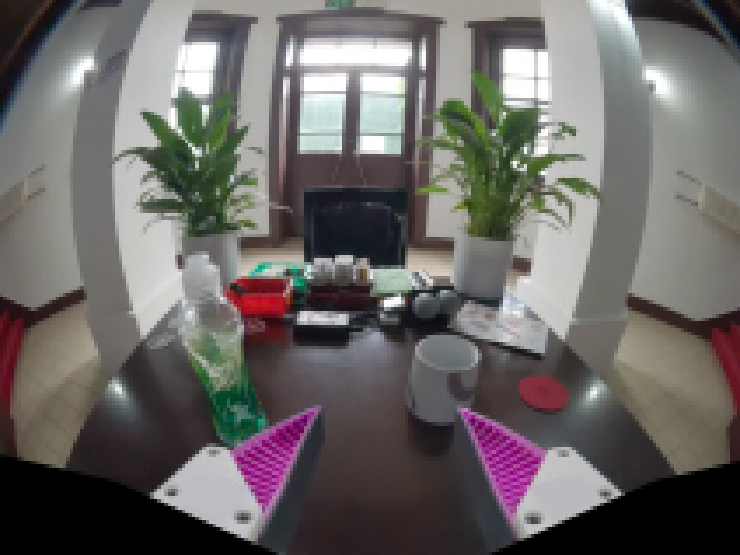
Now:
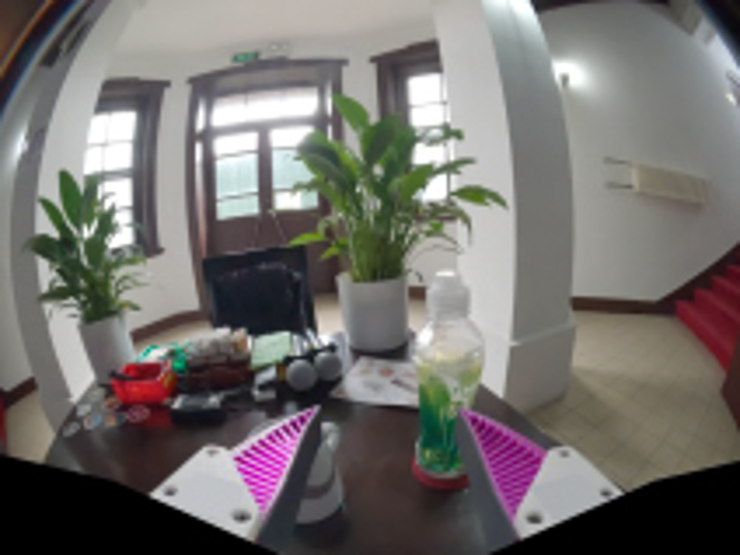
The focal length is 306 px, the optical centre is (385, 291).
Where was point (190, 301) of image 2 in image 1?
[262, 227]
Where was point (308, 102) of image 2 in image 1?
[402, 54]
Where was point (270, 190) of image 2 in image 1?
[355, 131]
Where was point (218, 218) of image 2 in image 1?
[298, 151]
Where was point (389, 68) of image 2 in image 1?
[486, 35]
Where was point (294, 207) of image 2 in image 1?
[378, 151]
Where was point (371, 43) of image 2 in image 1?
[469, 9]
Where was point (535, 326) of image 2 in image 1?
[595, 310]
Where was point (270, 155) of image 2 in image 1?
[358, 98]
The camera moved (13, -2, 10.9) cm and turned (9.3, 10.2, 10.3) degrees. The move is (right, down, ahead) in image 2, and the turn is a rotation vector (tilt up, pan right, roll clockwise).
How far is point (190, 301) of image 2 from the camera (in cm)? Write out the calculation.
In image 1: (262, 227)
Lens distortion: too large to triangulate
Depth: about 308.8 cm
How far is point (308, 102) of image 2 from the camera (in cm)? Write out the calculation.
In image 1: (402, 54)
Lens distortion: too large to triangulate
Depth: about 325.5 cm
